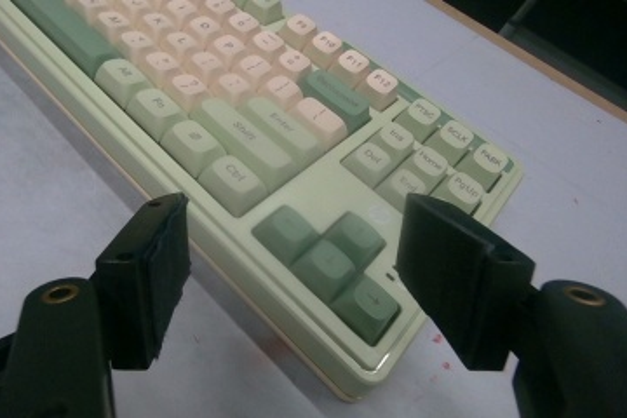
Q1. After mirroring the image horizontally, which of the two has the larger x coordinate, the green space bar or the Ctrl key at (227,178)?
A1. the green space bar

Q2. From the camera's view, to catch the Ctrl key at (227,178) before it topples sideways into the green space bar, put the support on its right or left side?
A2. left

